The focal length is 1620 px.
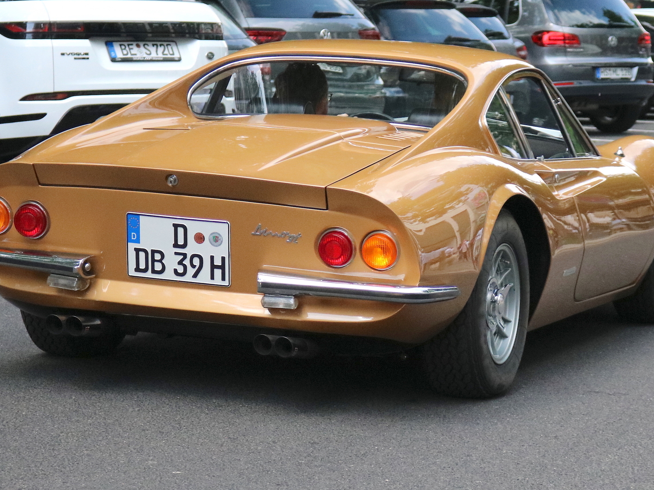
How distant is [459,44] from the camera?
17.3 m

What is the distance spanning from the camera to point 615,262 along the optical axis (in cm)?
665

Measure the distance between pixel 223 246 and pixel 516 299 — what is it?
115 centimetres

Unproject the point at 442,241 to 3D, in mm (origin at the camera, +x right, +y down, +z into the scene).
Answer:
(370, -11, 5182)

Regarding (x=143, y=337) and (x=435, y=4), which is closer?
(x=143, y=337)

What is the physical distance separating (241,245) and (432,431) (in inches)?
33.8

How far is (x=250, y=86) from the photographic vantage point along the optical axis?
20.5 feet

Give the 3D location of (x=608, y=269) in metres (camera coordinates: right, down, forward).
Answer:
(1.15, 0.10, 6.60)

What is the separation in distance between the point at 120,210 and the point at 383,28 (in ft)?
37.4

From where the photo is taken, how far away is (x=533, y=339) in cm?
693

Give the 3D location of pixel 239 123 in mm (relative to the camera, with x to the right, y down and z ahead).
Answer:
(-319, -441, 5895)

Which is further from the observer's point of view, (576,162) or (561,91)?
(561,91)

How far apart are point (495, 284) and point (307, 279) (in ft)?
2.63

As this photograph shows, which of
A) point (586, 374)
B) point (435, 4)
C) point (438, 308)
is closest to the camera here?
point (438, 308)

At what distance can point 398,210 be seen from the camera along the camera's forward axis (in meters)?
5.08

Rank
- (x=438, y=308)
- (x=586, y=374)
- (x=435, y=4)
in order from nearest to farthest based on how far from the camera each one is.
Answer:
(x=438, y=308) → (x=586, y=374) → (x=435, y=4)

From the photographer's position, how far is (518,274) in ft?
18.9

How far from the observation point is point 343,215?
16.8 ft

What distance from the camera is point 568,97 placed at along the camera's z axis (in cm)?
1892

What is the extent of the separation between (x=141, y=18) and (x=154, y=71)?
0.36 meters

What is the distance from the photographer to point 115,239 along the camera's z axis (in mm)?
5425

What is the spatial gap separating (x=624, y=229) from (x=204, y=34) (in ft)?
17.1
